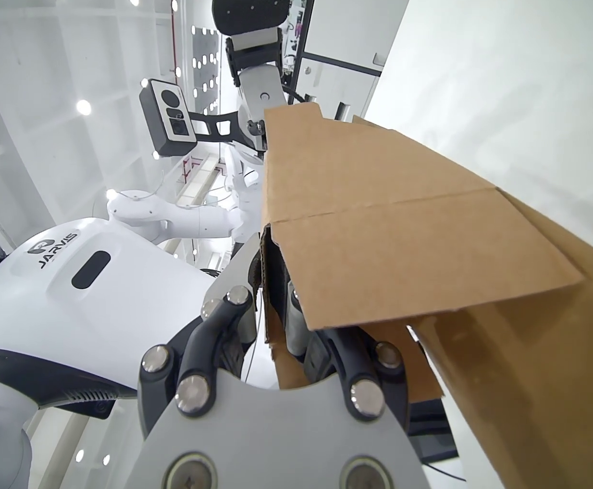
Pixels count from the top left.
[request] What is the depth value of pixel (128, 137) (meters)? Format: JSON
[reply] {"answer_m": 4.946}
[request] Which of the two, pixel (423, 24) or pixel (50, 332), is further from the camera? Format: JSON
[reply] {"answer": "pixel (423, 24)"}
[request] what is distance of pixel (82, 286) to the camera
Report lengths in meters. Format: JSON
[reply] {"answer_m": 0.290}
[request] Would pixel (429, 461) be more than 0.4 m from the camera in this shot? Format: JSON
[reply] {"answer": true}
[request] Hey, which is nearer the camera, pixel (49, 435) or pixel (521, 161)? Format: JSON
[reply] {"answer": "pixel (521, 161)"}
